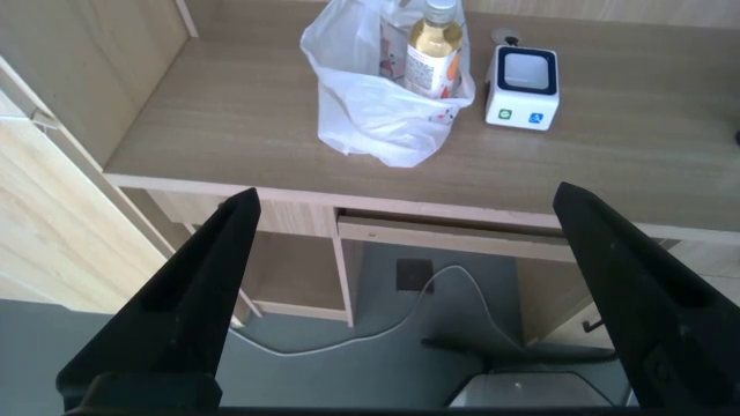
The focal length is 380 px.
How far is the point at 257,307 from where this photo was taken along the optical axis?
41.42 inches

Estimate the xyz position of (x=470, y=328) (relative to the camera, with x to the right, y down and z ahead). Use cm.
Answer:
(28.1, 30.8, 109.0)

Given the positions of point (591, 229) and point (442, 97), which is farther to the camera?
point (442, 97)

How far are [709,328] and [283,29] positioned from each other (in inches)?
30.15

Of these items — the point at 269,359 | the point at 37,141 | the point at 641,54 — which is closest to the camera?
the point at 37,141

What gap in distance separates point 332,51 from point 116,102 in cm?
31.7

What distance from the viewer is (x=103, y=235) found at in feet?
2.113

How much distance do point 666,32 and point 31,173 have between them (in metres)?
1.047

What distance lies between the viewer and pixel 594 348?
1061 mm

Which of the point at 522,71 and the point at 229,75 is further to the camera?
the point at 229,75

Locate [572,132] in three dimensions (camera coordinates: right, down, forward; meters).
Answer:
(0.297, -0.127, 0.566)

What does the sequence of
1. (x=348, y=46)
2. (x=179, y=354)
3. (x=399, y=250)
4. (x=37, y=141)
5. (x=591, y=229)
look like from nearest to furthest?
(x=179, y=354), (x=591, y=229), (x=37, y=141), (x=348, y=46), (x=399, y=250)

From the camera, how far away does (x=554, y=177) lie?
519 mm

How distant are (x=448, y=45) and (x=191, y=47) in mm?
465

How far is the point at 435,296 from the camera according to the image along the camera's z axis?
114.1 centimetres

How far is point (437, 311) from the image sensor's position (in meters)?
1.116

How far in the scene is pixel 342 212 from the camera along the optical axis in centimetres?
59.5

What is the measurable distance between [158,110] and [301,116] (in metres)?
0.217

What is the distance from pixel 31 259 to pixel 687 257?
44.56 inches

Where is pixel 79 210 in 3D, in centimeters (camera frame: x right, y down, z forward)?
(-43.6, -1.3, 58.1)

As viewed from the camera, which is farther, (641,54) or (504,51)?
(641,54)

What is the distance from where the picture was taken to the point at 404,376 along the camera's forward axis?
1.021 metres

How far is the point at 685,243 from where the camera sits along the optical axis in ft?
1.665
